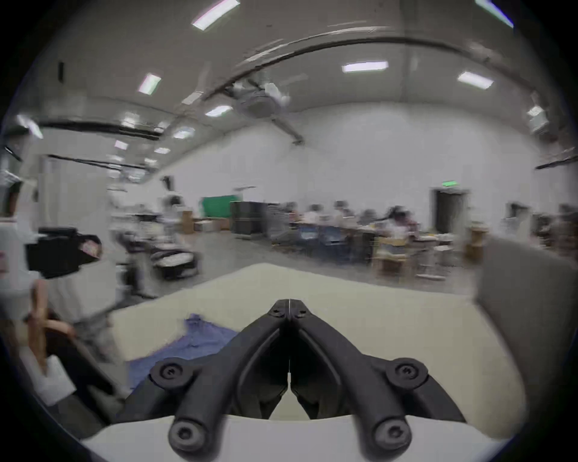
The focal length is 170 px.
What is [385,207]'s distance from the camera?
5059 mm

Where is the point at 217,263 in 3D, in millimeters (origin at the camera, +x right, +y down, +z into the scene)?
(-1373, 622, 3091)

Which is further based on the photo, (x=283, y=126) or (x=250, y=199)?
(x=250, y=199)

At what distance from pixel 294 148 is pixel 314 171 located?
137.9 cm

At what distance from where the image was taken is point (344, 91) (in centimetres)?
451.2

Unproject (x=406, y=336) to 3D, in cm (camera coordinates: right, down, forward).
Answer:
(56.0, 50.1, 58.9)

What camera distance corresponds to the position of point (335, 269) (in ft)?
10.013

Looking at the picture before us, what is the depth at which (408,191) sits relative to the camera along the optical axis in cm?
461.5

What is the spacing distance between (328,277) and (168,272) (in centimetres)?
215.1

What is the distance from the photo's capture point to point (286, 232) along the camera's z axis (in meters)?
4.091

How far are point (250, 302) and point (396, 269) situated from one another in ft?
10.288

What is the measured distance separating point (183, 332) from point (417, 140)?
7034 mm

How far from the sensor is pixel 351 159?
5462mm

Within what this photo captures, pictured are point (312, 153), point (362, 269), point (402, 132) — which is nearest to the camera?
point (362, 269)

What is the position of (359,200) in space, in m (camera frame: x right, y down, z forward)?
(2.418, -1.066, 5.477)

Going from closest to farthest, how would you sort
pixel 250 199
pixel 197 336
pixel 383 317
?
pixel 197 336 → pixel 383 317 → pixel 250 199

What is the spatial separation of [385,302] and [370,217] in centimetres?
376.6

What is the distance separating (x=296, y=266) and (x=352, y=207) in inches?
139.25

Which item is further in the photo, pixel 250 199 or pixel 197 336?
pixel 250 199

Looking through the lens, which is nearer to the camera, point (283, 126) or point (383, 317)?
point (383, 317)

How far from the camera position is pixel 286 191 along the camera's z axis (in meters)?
6.849

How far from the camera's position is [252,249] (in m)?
4.467

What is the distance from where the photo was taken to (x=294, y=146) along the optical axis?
21.262ft
